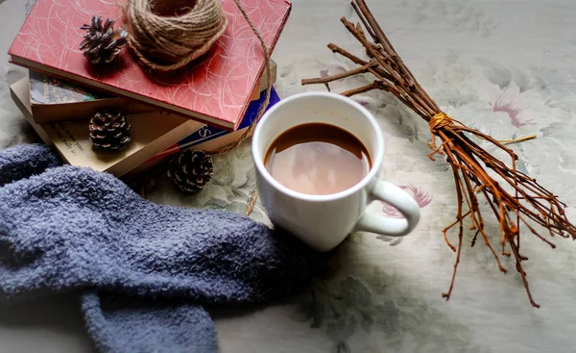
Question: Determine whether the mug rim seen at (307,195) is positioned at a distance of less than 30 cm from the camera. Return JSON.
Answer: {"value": false}

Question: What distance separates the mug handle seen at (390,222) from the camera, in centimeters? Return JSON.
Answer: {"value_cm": 54.9}

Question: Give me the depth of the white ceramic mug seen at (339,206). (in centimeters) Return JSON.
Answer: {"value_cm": 51.1}

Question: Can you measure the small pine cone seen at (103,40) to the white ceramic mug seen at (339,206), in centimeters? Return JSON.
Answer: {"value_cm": 21.1}

